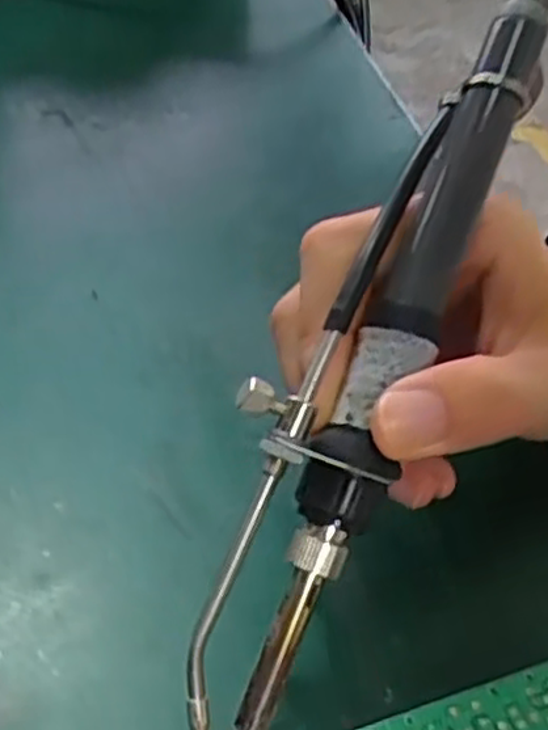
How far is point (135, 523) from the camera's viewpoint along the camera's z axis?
25.3 cm

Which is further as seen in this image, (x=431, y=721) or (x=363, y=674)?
(x=363, y=674)

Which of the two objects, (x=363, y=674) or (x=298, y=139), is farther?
(x=298, y=139)

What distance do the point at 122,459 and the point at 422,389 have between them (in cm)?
11.5

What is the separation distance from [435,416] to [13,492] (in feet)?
0.447

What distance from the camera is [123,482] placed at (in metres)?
0.261

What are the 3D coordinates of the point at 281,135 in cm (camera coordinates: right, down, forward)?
(0.2, -9.7, 38.1)

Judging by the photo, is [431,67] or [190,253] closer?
[190,253]

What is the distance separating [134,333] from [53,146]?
11.0 cm

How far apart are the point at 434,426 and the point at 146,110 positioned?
249 millimetres

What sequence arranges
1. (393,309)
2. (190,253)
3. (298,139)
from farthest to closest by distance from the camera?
1. (298,139)
2. (190,253)
3. (393,309)

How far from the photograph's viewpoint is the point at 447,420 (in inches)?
7.37

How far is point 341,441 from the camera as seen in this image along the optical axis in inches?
7.55

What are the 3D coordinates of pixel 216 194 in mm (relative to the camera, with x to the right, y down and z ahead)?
(-24, -68, 354)

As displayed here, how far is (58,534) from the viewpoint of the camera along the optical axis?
246mm

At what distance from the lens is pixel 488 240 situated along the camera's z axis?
0.207 m

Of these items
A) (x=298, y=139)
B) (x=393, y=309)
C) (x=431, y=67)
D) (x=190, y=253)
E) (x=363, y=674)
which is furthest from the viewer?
(x=431, y=67)

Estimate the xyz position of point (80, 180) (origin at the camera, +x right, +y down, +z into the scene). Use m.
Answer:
(-0.080, -0.075, 0.357)

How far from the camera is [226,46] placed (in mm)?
424

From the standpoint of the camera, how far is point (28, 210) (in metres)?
0.338

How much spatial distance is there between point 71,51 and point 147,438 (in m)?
0.219

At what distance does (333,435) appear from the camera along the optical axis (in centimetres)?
19.3

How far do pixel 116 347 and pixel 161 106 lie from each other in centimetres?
13.9
